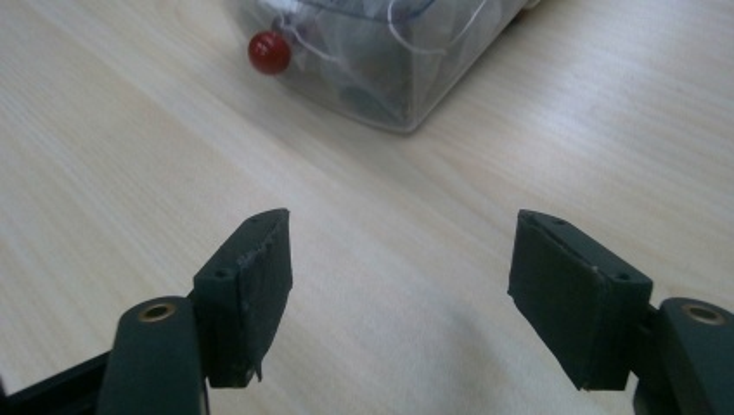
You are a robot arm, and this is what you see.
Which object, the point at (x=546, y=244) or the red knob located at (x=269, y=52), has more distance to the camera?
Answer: That's the red knob located at (x=269, y=52).
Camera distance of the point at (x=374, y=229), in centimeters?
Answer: Close to 14.7 centimeters.
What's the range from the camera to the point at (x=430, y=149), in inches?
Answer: It's 6.6 inches away.
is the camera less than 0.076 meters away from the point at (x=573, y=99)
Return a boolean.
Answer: false
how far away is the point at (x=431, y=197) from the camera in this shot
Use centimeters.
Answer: 15.4 centimeters.
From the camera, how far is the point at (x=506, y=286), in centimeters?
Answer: Roughly 13.3 centimeters.
